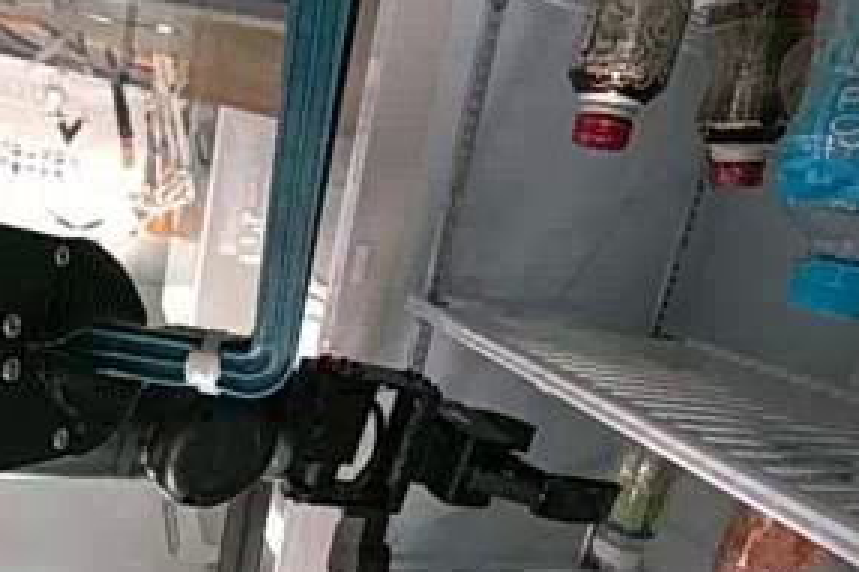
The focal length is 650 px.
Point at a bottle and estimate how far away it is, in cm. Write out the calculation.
Location: (612, 91)
Endpoints: (576, 54), (669, 76)
Span in the image = √((669 - 576)² + (76 - 54)²) = 96 px
Physical span ≈ 5.9 cm
Distance from the camera = focal length × physical span / span in the image = 650 × 5.9 / 96 = 39.9 cm
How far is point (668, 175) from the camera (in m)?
0.664
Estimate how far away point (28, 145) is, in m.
0.610
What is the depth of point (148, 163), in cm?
62.7
